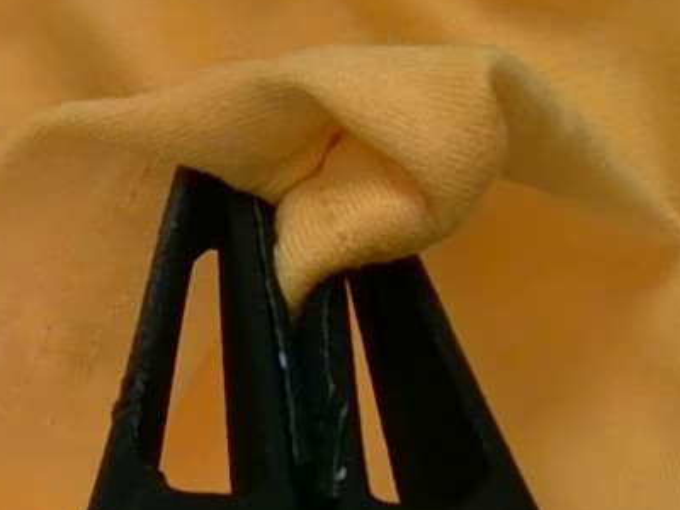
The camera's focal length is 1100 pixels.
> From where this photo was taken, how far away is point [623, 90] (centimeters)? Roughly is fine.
15cm, roughly.
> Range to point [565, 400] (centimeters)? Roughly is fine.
Close to 15cm.
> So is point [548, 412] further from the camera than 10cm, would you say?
Yes
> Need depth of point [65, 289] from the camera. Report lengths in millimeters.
139mm.
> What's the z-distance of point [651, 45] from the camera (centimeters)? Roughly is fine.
It's roughly 14cm from the lens.
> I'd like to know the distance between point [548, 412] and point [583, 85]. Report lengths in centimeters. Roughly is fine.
It comes to 4cm.
